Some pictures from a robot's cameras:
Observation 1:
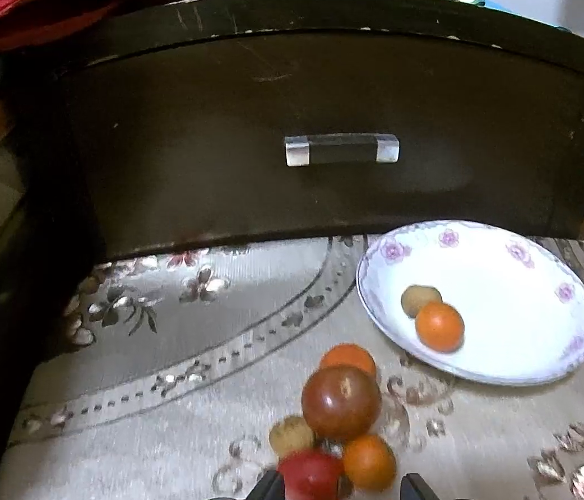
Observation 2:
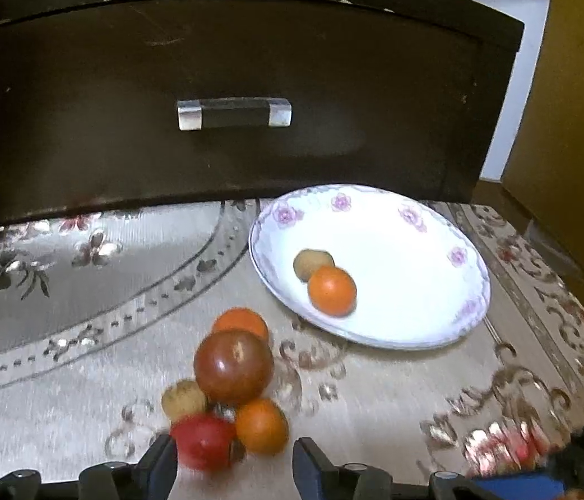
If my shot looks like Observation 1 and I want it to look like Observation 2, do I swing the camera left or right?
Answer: Right
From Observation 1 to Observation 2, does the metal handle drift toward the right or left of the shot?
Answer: Left
